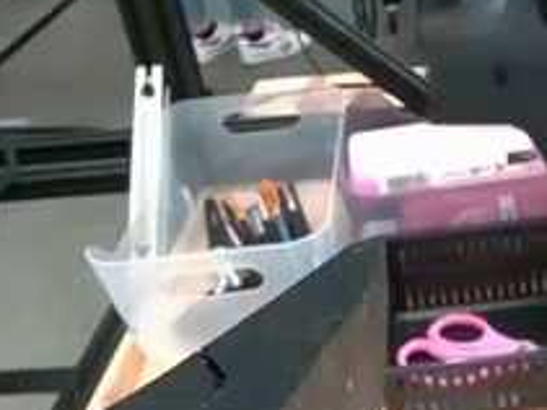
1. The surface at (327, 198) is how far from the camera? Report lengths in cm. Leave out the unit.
62.2
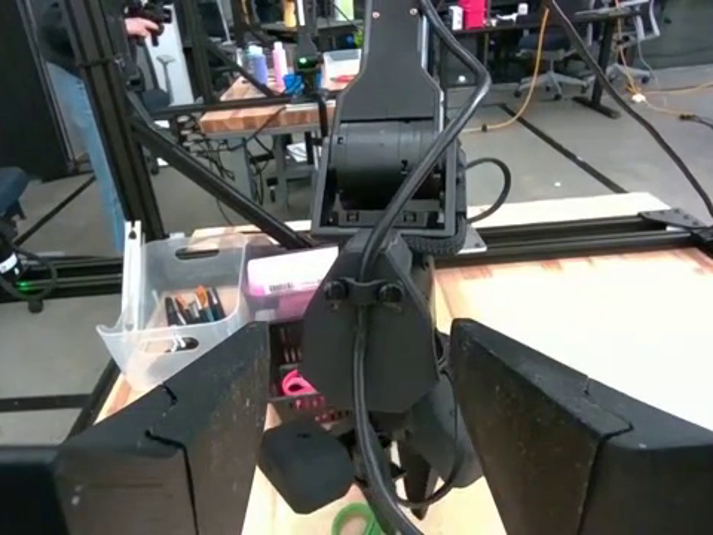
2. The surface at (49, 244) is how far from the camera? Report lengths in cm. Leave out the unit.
273.8
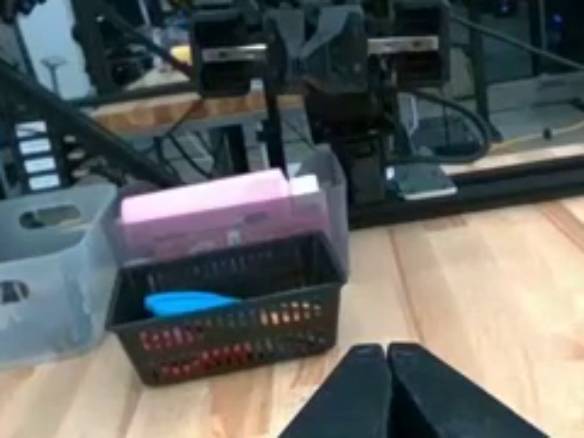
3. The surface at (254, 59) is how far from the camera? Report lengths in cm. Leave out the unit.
58.3
